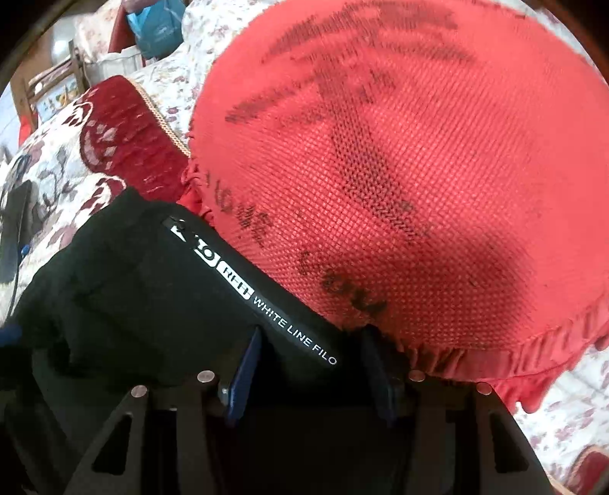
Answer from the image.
distance from camera to the printed waistband at x=262, y=301 (cm): 10.8
distance from camera to the red frilled cushion at x=400, y=170 (cm): 7.0
distance from camera to pixel x=508, y=254 (cm): 5.4
